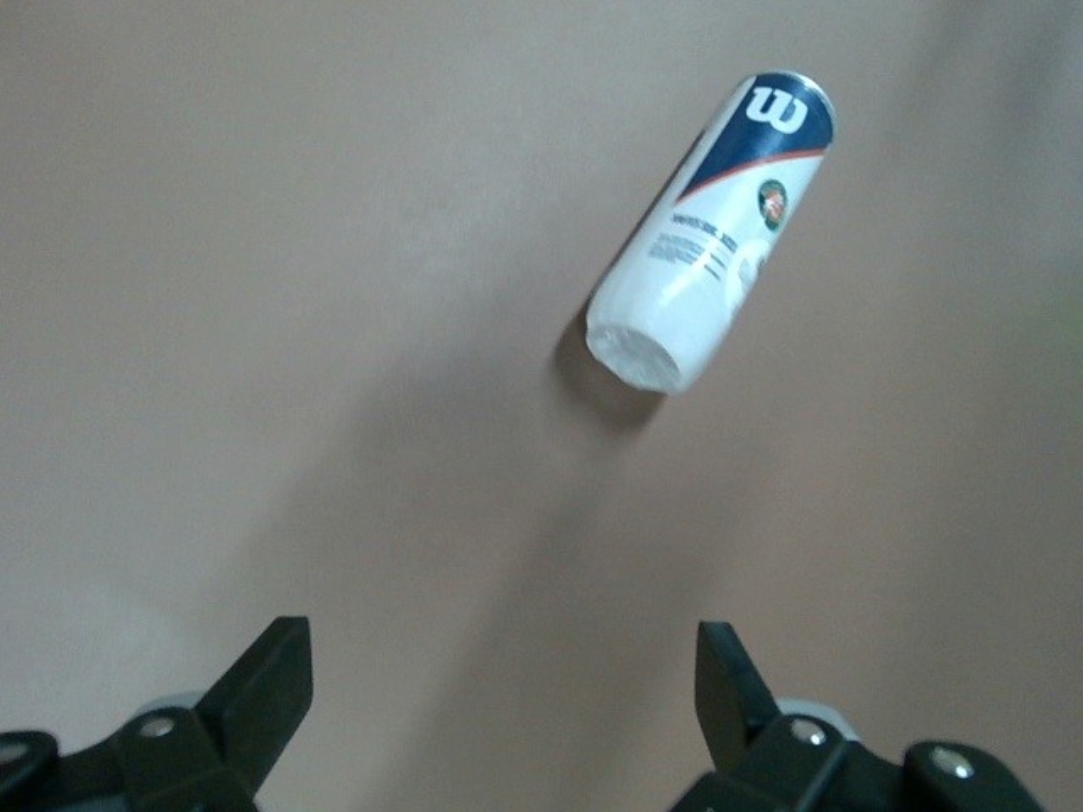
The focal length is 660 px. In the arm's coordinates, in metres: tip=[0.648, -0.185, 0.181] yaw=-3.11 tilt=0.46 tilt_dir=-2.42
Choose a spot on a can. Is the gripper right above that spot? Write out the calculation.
Can: pixel (664, 308)
Spot straight below the gripper: (397, 605)
Offset right in the picture ≈ 0.124 m
Offset up in the picture ≈ 0.150 m
Picture right, in the arm's axes = (cos(yaw), sin(yaw)) = (cos(-3.11), sin(-3.11)) = (-1.000, -0.032)
Picture up, in the arm's axes = (-sin(yaw), cos(yaw)) = (0.032, -1.000)
Move = offset right × picture right + offset up × picture up = 0.124 × (-1.000, -0.032) + 0.150 × (0.032, -1.000) = (-0.119, -0.154) m
New position = tip + move = (0.648, -0.185) + (-0.119, -0.154) = (0.529, -0.339) m
Distance to move = √((-0.119)² + (-0.154)²) = 0.195 m
Lined up (within 0.02 m)? 0.195 ≥ 0.02, so no
